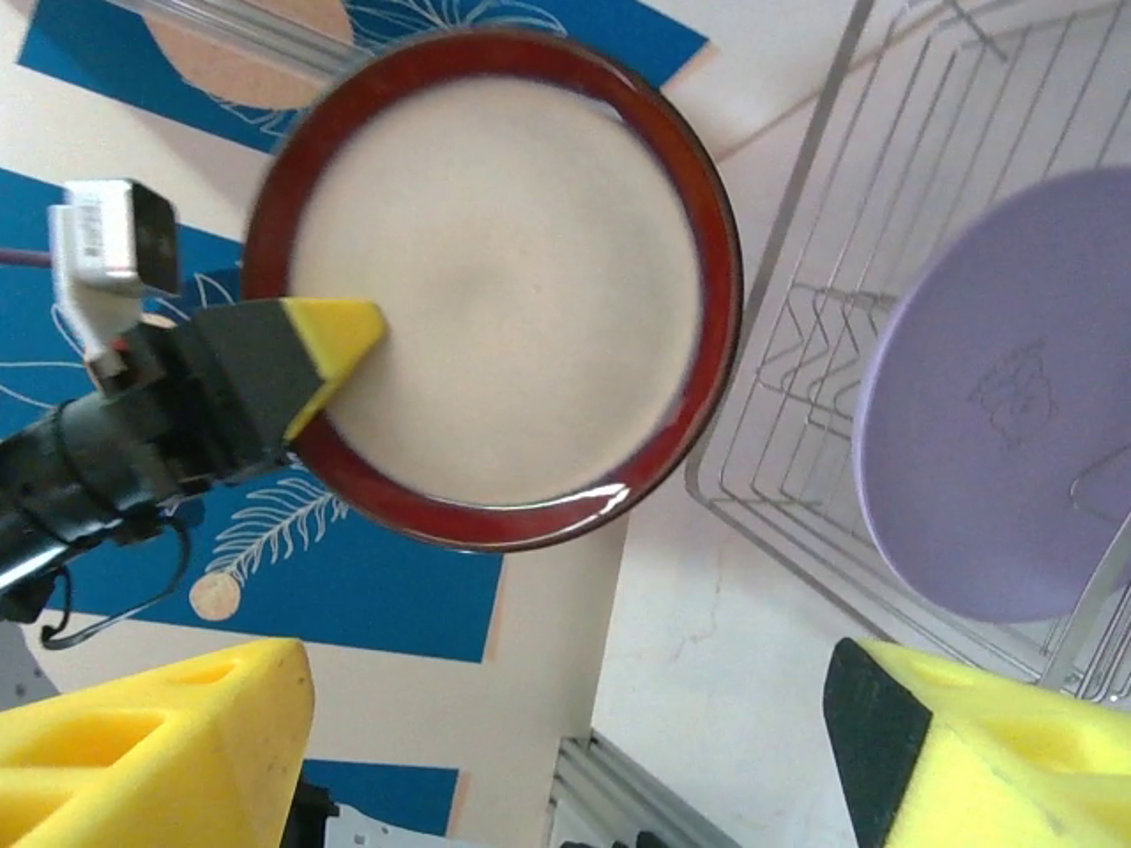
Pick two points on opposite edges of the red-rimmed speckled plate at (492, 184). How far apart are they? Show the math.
Physical size ≈ 19.9 cm
Edges: (417, 41), (580, 532)
Size in the image = √((580 − 417)² + (532 − 41)²) = 517 px
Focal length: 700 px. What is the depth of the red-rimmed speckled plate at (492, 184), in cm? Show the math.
Distance = focal length × physical size ÷ size in the image = 700 × 19.9 ÷ 517 = 26.9 cm
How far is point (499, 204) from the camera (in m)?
0.28
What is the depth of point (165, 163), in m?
0.74
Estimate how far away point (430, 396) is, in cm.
29.0
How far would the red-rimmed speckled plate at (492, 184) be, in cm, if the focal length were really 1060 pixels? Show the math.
Distance = focal length × physical size ÷ size in the image = 1060 × 19.9 ÷ 517 = 40.8 cm
